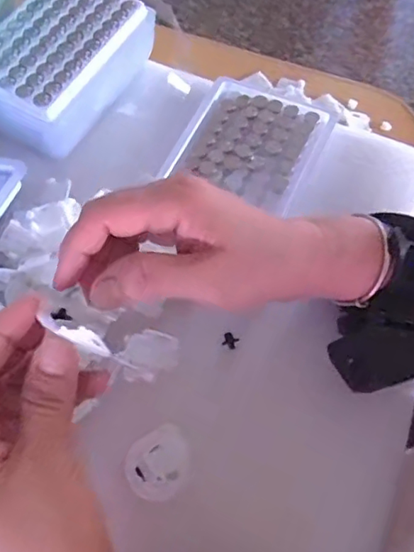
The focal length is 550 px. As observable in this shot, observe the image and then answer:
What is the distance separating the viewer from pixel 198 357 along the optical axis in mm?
334

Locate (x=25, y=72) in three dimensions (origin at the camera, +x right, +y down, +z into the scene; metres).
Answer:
(-0.126, -0.141, 0.371)

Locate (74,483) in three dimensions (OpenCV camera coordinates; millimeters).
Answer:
(-54, 83, 228)

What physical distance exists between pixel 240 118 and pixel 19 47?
16.6 centimetres

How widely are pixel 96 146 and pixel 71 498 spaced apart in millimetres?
245

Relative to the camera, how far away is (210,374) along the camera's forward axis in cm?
33.3

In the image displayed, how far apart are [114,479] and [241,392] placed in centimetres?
8.6

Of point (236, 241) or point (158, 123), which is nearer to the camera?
point (236, 241)

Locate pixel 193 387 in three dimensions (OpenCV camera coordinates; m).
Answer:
(-0.008, 0.065, 0.331)

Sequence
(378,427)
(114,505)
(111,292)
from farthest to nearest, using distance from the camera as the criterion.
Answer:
(378,427) → (114,505) → (111,292)

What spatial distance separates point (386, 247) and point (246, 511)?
0.16 m

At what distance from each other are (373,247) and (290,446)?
124 millimetres

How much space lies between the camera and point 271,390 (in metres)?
0.34

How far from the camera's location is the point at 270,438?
0.33 m

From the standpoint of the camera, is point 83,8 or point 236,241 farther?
point 83,8

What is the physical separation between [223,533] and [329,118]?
27.9cm

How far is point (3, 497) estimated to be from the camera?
0.712 feet

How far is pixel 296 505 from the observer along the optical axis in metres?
0.32

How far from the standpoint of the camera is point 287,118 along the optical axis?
1.288 ft

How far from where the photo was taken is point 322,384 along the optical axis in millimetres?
335

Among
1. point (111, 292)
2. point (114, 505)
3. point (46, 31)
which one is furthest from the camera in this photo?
point (46, 31)

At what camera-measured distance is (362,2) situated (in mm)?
1460

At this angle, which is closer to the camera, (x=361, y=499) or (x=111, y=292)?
(x=111, y=292)
